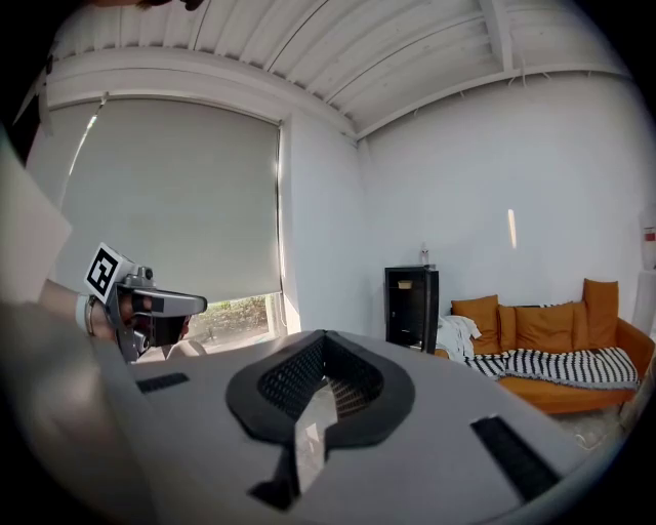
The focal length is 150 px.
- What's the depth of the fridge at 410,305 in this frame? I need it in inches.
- Roughly 50.1 in.
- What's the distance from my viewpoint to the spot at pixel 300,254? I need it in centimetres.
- The camera is 113.0 cm from the spot at pixel 300,254.
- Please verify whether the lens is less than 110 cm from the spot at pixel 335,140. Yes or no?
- no
